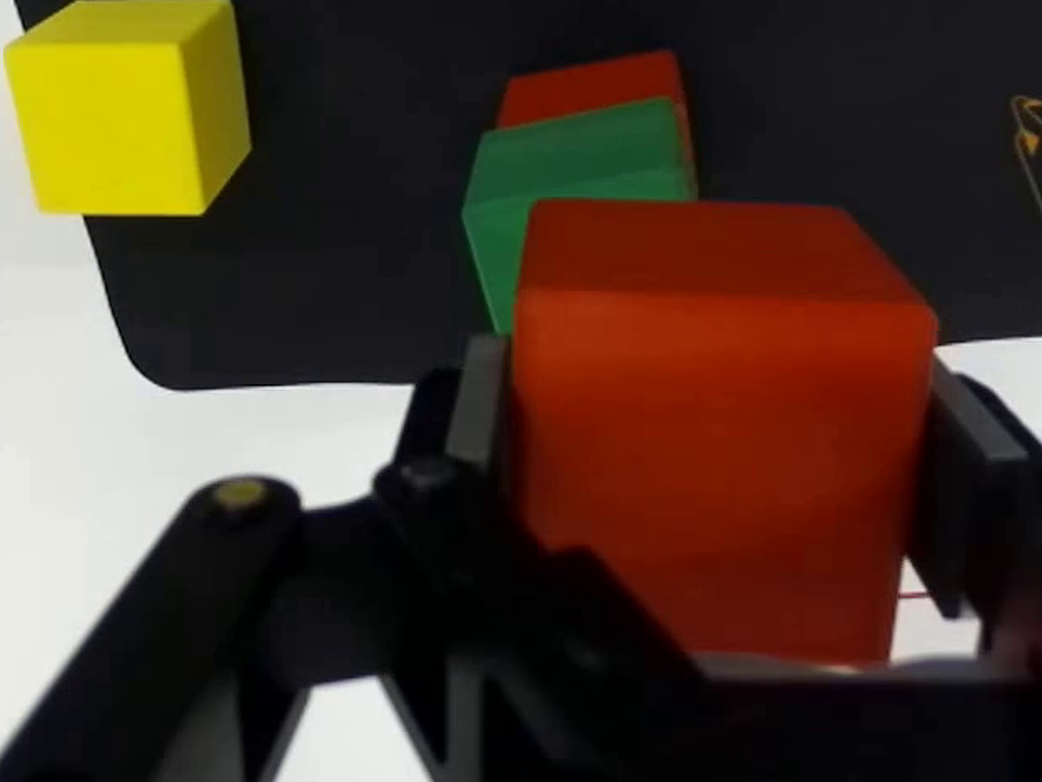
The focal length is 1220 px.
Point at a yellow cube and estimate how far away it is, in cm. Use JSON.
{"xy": [124, 69], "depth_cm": 31.3}
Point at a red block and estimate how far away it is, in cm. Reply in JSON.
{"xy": [725, 328], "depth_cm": 15.0}
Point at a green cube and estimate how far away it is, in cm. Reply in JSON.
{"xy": [606, 152], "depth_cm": 27.6}
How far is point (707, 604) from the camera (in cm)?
16.0
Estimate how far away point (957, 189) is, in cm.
36.4
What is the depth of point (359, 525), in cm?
12.7
